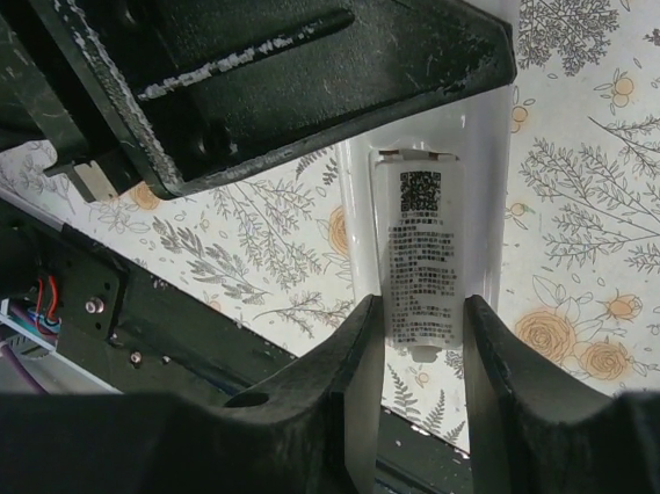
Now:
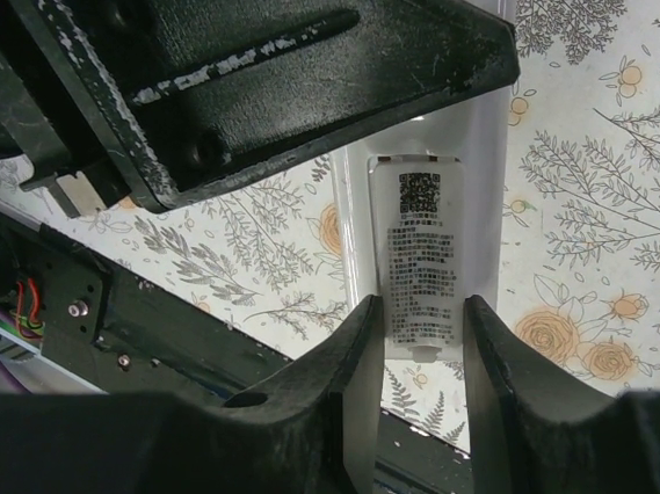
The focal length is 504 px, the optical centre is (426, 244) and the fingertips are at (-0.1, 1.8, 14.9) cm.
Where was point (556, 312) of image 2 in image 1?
[553, 312]
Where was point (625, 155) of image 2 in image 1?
[619, 161]
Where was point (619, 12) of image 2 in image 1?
[612, 27]
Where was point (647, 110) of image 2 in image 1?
[639, 119]
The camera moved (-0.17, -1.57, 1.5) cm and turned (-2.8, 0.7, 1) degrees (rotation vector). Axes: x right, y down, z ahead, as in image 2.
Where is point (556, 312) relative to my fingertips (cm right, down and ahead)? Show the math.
Match in image 1: (553, 312)
Lens distortion: small
Corrected for the turn = (553, 312) rotated by (2.8, -0.7, -1) degrees = (547, 285)
Parallax in y = 285 - 312 = -27 px
Pixels from centre = 285 - 244 = 41 px
Depth = (focal length * move down - pixels from centre * move ahead) / parallax = (504 * (-1.57) - 41 * 1.5) / (-27) = (-791.28 - 61.5) / (-27) = -852.78 / (-27) = 31.6 cm
Right of the camera = (x - centre x) * depth / focal length = (556 - 426) * 31.6 / 504 = 8.2 cm
Down from the camera = (y - centre y) * depth / focal length = (312 - 244) * 31.6 / 504 = 4.3 cm
Offset = (right, down, depth) - fingertips = (8.2, 4.3, 31.6) - (-0.1, 1.8, 14.9) = (8.3, 2.5, 16.7) cm
Would the fingertips close on that exact spot? no
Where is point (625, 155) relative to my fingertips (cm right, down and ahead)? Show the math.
Match in image 1: (619, 161)
Lens distortion: small
Corrected for the turn = (619, 161) rotated by (2.8, -0.7, -1) degrees = (612, 133)
Parallax in y = 133 - 155 = -22 px
Pixels from centre = 133 - 244 = -111 px
Depth = (focal length * move down - pixels from centre * move ahead) / parallax = (504 * (-1.57) - (-111) * 1.5) / (-22) = (-791.28 - (-166.5)) / (-22) = -624.78 / (-22) = 28.4 cm
Right of the camera = (x - centre x) * depth / focal length = (625 - 426) * 28.4 / 504 = 11.2 cm
Down from the camera = (y - centre y) * depth / focal length = (155 - 244) * 28.4 / 504 = -5.0 cm
Offset = (right, down, depth) - fingertips = (11.2, -5.0, 28.4) - (-0.1, 1.8, 14.9) = (11.3, -6.8, 13.5) cm
Would the fingertips close on that exact spot? no
